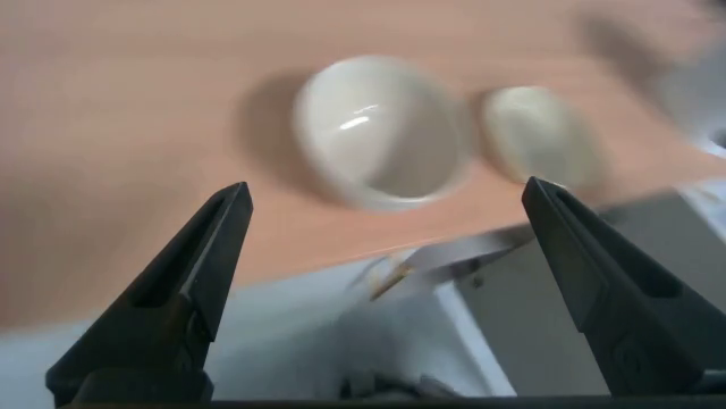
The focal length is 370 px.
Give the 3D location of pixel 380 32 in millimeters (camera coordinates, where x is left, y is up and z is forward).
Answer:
(-21, 205, 429)

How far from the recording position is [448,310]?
112.4 cm

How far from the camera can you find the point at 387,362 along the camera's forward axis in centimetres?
101.7

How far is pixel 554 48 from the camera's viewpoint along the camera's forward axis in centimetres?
54.5

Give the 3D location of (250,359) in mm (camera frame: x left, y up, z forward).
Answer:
(287, -386, 933)

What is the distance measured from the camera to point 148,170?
26.1 centimetres

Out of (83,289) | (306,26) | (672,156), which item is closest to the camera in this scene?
(83,289)

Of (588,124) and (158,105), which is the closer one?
(158,105)

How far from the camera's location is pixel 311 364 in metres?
0.96

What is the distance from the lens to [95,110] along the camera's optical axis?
272 mm

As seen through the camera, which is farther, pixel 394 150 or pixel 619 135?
pixel 619 135

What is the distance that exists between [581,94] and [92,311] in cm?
58.2

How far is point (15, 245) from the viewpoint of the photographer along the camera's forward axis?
0.21m

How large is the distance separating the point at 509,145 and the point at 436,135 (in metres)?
0.12

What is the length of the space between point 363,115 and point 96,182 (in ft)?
0.70

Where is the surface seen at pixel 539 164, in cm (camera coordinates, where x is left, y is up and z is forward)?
(-19.1, 4.7, 39.6)

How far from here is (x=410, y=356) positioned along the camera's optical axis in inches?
40.93

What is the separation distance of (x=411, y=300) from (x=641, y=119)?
751mm

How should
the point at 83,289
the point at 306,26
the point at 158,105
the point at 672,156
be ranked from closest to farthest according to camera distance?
the point at 83,289, the point at 158,105, the point at 306,26, the point at 672,156

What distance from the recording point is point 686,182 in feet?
1.55

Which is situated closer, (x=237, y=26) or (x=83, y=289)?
(x=83, y=289)

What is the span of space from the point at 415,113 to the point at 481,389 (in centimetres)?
98.9

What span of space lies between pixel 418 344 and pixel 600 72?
2.654 feet
